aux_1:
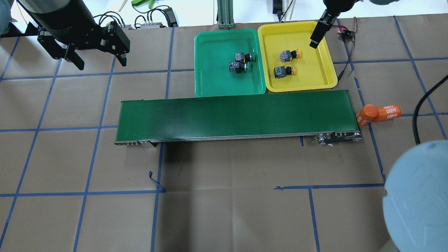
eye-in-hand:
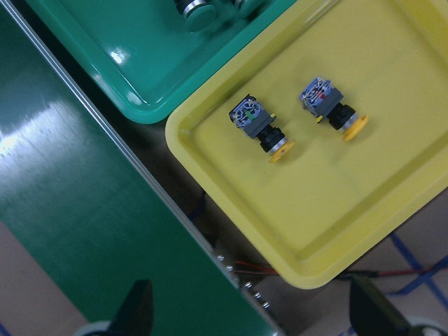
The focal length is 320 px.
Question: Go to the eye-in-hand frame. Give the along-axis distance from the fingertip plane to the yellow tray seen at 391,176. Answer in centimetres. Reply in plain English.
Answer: The forward distance from the fingertips along the tool axis to the yellow tray seen at 391,176 is 22.4cm.

